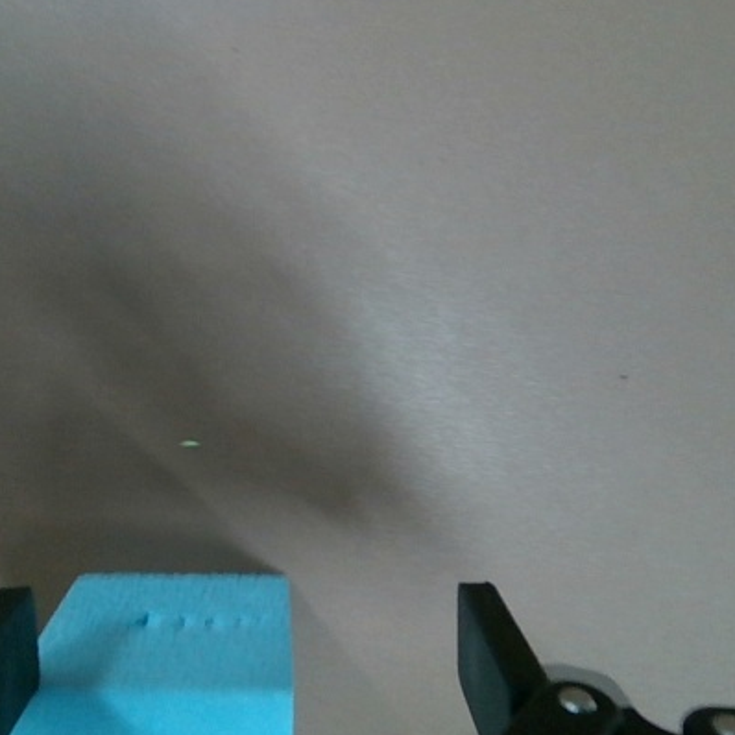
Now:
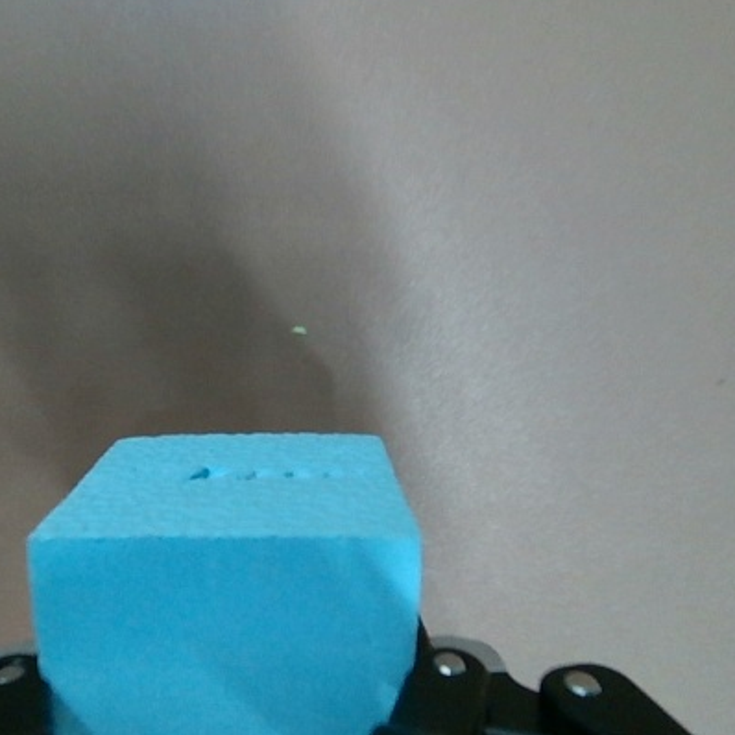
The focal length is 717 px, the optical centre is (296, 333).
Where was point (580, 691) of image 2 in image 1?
on the gripper
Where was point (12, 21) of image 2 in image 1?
out of view
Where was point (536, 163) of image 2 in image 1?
[377, 215]
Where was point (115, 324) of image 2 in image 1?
[2, 489]
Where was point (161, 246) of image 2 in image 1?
[27, 399]
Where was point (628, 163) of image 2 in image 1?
[467, 190]
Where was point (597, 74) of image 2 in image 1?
[411, 112]
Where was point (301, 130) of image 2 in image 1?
[134, 246]
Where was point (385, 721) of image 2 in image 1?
on the gripper
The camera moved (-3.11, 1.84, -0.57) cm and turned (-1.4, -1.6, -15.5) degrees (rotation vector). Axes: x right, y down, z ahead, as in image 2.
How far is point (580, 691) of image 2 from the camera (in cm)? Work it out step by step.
In image 1: it moves with the camera, so can't triangulate
Estimated depth ≈ 10.4 cm
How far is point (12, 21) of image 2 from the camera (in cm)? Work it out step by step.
In image 1: out of view, so can't triangulate
Estimated depth ≈ 19.4 cm
